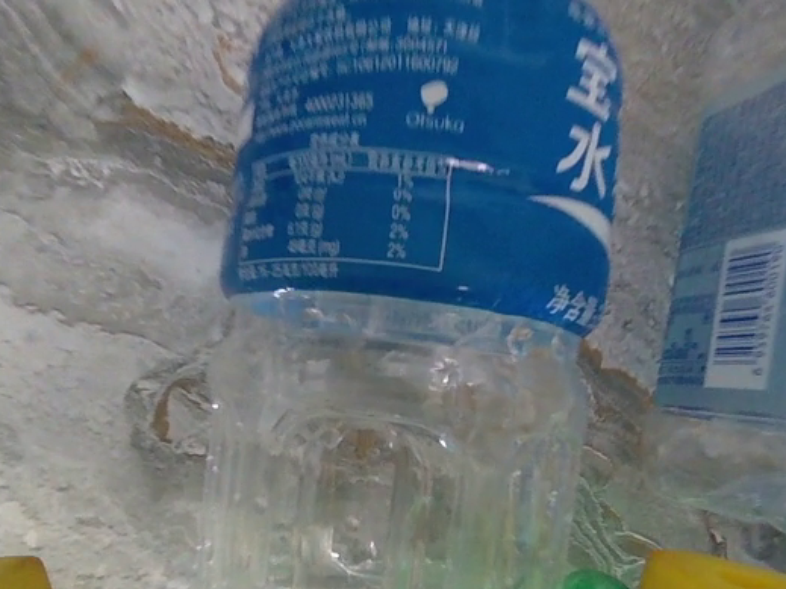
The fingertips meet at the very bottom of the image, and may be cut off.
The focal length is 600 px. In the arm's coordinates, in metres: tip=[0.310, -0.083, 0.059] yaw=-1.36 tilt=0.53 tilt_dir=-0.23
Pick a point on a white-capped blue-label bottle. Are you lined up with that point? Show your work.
White-capped blue-label bottle: at (414, 268)
Where the gripper would land: (296, 525)
Error right in the picture ≈ 0.005 m
Error up in the picture ≈ 0.047 m
Picture right, in the arm's axes = (cos(yaw), sin(yaw)) = (cos(-1.36), sin(-1.36)) = (0.209, -0.978)
Picture up, in the arm's axes = (-sin(yaw), cos(yaw)) = (0.978, 0.209)
Move = error right × picture right + error up × picture up = 0.005 × (0.209, -0.978) + 0.047 × (0.978, 0.209) = (0.047, 0.005) m
Target = tip + move = (0.310, -0.083) + (0.047, 0.005) = (0.357, -0.078) m
Distance to move = √(0.047² + 0.005²) = 0.047 m
Lined up (within 0.02 m)? 0.047 ≥ 0.02, so no
